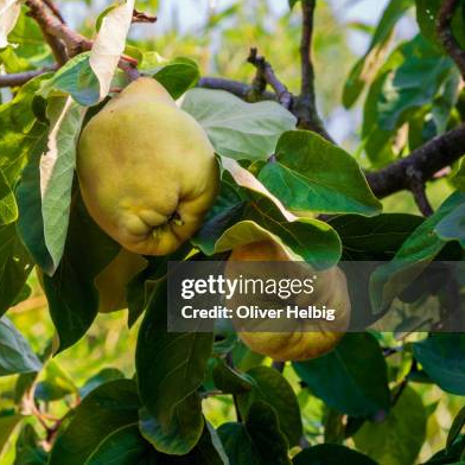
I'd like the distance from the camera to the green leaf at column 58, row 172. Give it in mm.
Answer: 859 millimeters
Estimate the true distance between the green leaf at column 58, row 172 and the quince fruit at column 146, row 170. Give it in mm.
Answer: 51 millimeters
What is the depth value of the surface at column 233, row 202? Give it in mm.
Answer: 875 millimeters
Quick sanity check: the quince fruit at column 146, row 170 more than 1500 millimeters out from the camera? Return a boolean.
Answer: false
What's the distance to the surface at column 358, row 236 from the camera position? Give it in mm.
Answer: 955 millimeters
